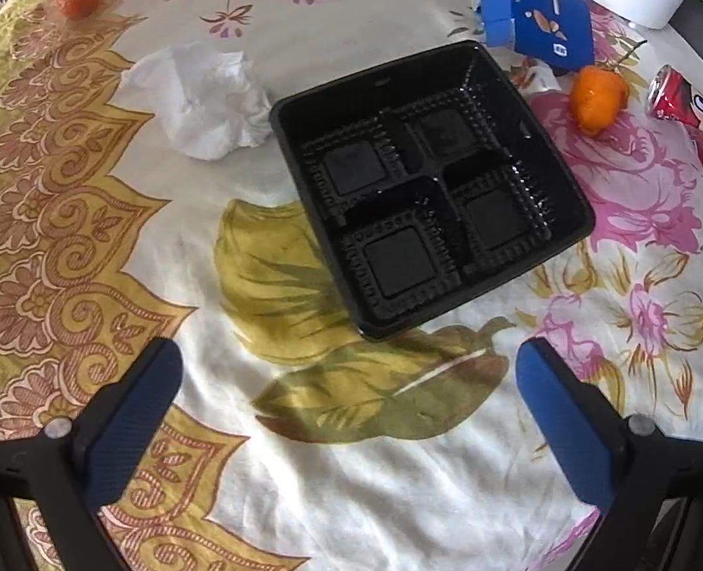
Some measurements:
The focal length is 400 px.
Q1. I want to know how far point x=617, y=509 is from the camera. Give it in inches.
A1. 1.9 inches

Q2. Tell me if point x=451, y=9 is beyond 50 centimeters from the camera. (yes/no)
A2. no

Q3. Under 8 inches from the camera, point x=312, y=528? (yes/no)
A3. yes

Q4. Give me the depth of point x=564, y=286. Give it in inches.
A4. 7.4 inches

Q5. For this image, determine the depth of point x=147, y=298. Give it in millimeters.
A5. 167 millimeters

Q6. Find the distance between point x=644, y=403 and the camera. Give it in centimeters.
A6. 17.1 centimeters

